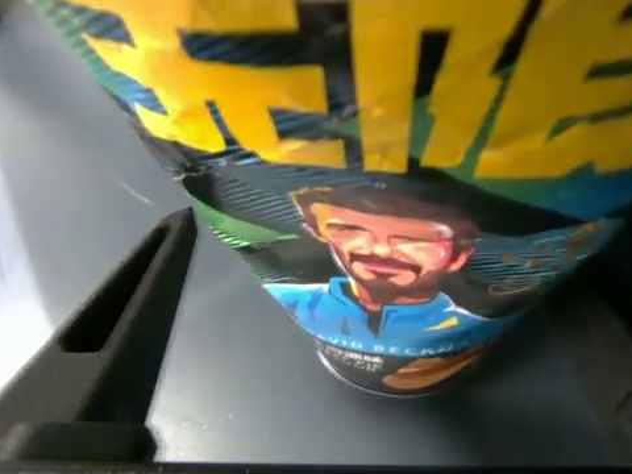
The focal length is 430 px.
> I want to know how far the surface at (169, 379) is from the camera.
7.0 inches.
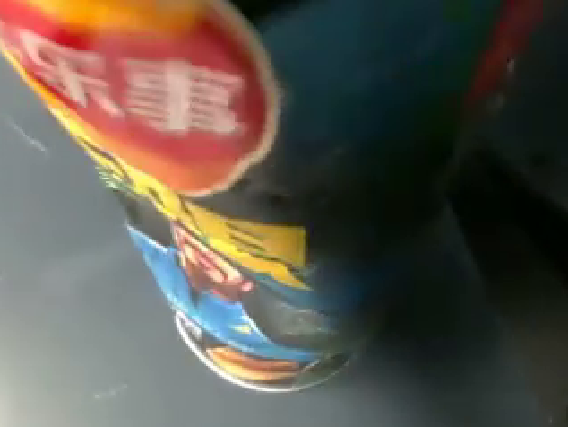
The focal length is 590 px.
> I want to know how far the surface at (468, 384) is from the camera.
8.4 inches.
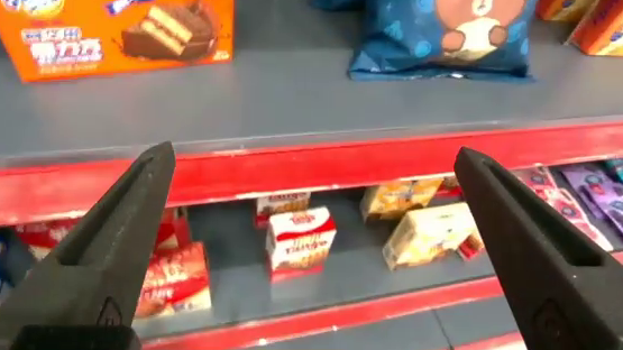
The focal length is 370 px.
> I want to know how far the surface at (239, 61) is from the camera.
14.4 inches.
